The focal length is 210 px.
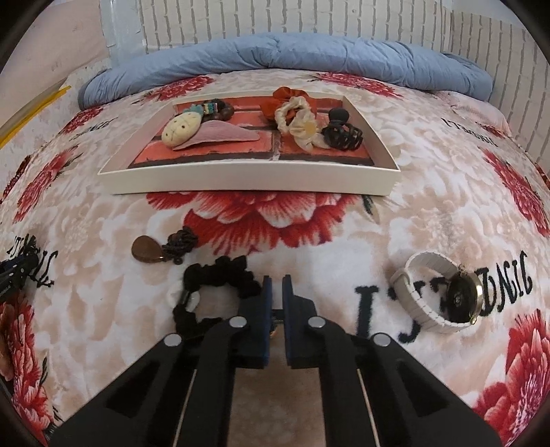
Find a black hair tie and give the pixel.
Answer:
(220, 270)

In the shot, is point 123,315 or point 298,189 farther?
point 298,189

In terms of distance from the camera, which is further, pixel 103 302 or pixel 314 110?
pixel 314 110

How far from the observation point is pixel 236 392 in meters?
0.10

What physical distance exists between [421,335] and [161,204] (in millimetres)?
258

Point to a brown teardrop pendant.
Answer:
(148,249)

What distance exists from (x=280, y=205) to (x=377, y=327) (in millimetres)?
130

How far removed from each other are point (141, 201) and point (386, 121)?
40.3cm

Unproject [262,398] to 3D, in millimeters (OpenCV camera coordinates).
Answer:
(-8, 100, 93)

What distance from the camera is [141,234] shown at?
0.17 m

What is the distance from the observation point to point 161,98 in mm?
466

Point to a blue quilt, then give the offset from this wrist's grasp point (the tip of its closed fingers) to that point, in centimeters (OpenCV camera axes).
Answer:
(275, 58), offset (-0.3, -62.0, 44.1)

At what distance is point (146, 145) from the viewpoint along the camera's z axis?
27.1 centimetres

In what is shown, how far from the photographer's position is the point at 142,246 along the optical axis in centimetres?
15.7

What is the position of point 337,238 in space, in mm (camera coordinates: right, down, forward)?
(51, 11, 168)

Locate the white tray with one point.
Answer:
(248, 179)

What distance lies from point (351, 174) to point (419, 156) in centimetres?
16.4

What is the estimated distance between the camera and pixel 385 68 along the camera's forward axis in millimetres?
532

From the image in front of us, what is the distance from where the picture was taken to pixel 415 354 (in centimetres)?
10.1

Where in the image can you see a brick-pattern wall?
[309, 17]

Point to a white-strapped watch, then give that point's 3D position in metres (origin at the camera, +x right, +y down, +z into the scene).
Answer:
[433,292], at (0.128, 0.055, 0.131)

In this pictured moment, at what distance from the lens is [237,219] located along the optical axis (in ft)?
0.59
